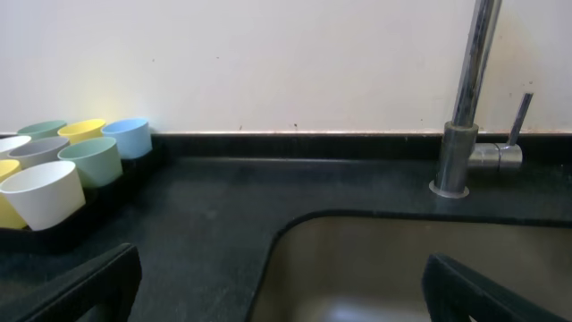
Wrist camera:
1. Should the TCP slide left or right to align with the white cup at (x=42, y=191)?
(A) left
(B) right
A
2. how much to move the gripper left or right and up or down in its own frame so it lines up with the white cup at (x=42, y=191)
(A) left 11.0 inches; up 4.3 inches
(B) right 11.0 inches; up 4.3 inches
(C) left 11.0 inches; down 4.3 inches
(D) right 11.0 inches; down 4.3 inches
C
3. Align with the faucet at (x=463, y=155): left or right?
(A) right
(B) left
A
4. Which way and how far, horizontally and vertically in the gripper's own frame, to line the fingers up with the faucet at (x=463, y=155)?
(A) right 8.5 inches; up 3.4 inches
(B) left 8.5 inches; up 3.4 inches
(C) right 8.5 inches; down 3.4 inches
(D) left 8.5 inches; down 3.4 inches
C
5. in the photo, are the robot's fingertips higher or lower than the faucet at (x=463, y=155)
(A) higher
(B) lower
B
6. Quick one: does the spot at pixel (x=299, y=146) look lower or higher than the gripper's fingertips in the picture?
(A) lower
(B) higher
B
